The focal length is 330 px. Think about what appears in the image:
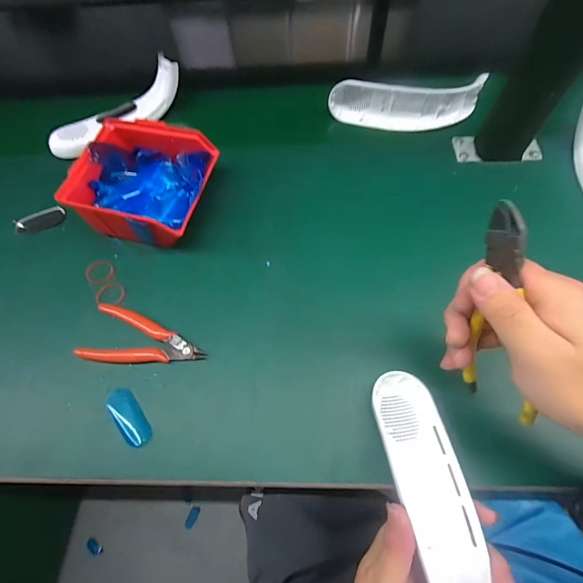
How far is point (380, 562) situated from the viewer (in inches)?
9.14

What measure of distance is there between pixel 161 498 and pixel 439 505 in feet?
3.041

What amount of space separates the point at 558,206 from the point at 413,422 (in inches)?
11.45

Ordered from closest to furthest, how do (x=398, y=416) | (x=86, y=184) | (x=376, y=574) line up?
(x=376, y=574), (x=398, y=416), (x=86, y=184)

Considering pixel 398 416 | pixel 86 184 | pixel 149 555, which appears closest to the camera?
pixel 398 416

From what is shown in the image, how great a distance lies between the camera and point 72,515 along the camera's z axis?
0.919 metres

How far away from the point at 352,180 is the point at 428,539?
0.376 m

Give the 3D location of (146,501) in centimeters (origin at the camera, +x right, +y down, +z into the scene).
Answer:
(-40.6, 58.8, 93.5)

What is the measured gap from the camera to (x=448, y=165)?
1.353ft

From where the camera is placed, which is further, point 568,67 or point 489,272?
point 568,67

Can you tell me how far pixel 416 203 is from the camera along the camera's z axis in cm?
40.3

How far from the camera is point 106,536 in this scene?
0.928 meters

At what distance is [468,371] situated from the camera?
0.869 ft

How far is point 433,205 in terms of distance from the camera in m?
0.395

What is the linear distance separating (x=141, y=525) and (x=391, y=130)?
1.130 metres

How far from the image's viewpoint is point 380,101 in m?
0.446

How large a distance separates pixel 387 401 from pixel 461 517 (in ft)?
0.312

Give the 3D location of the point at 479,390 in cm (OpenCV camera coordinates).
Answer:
(18.2, 9.6, 32.3)

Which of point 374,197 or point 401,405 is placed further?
point 374,197

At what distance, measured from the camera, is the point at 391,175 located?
427mm

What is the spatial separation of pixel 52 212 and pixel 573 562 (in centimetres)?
75.1

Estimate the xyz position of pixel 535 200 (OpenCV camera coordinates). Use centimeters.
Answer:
(27.3, -10.2, 37.3)
